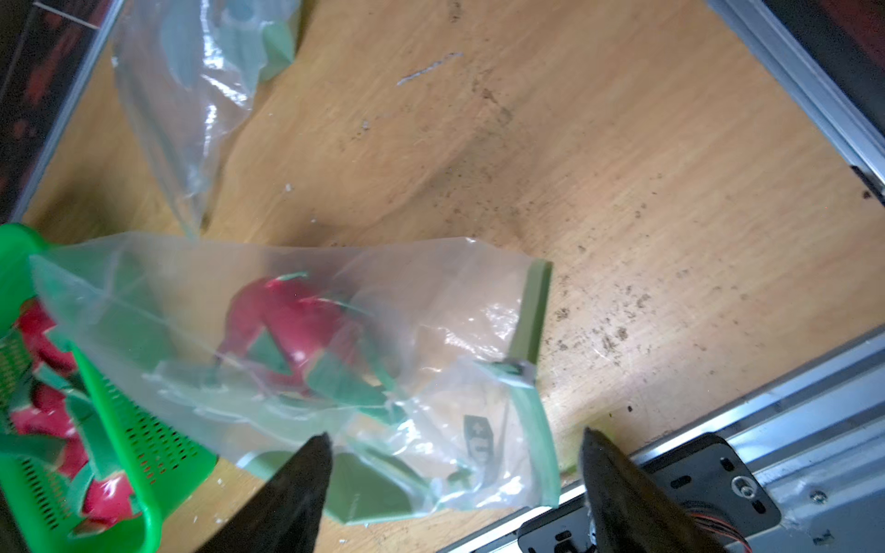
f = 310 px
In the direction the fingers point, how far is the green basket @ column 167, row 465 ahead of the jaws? ~158 mm
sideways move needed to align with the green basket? 321 mm to the left
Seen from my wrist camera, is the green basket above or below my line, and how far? 250 mm down
